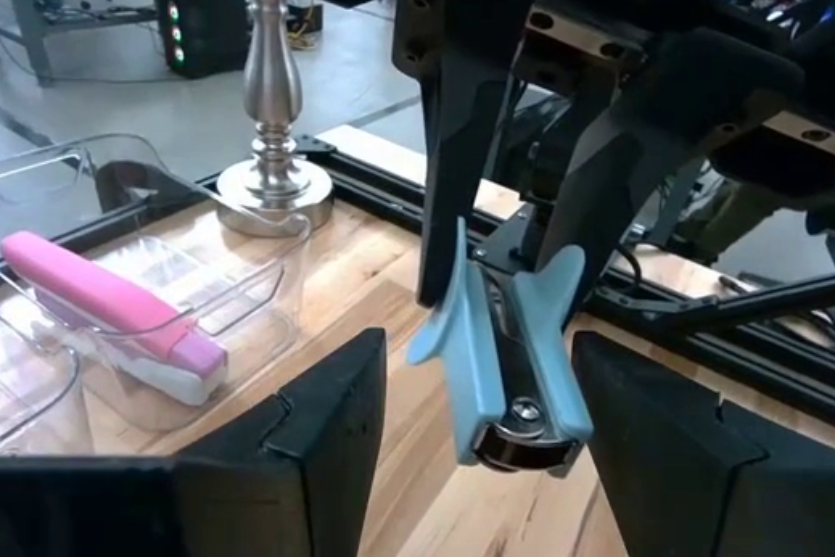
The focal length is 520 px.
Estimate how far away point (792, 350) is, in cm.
49.6
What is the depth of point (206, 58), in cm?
366.3
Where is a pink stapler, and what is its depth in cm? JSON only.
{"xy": [169, 356], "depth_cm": 35.6}
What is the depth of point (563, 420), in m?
0.08
